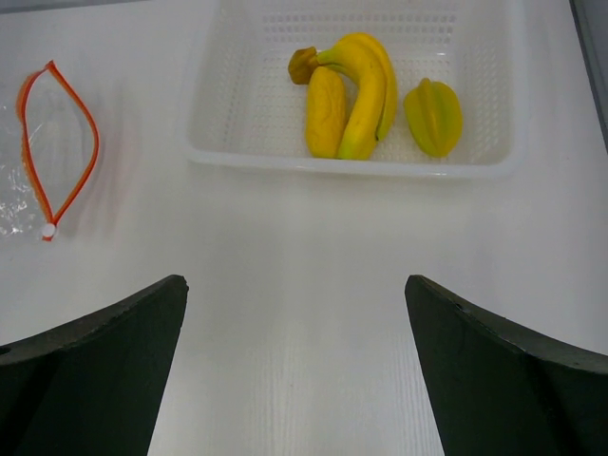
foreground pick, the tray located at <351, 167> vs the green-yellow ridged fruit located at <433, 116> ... The tray
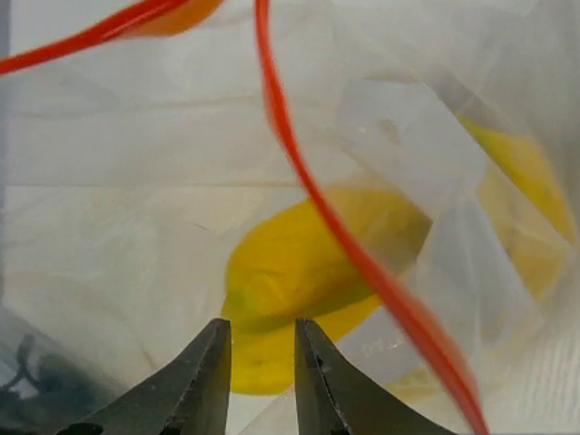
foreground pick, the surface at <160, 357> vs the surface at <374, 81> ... The surface at <374, 81>
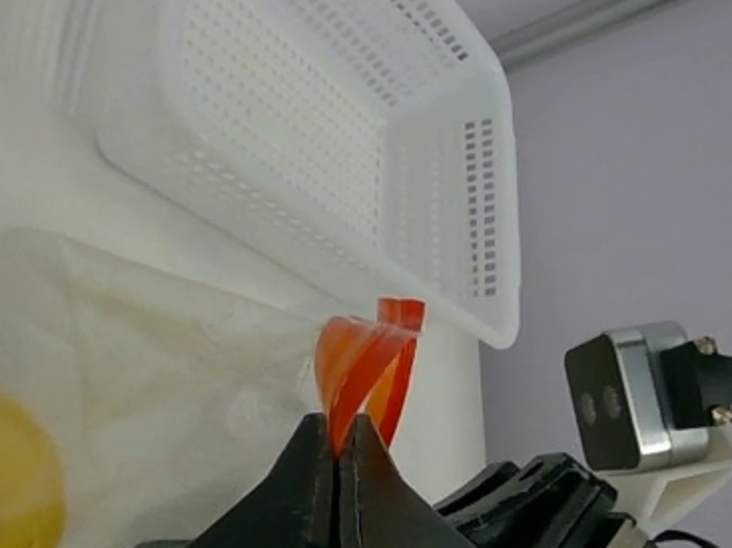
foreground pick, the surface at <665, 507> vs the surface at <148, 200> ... The surface at <665, 507>
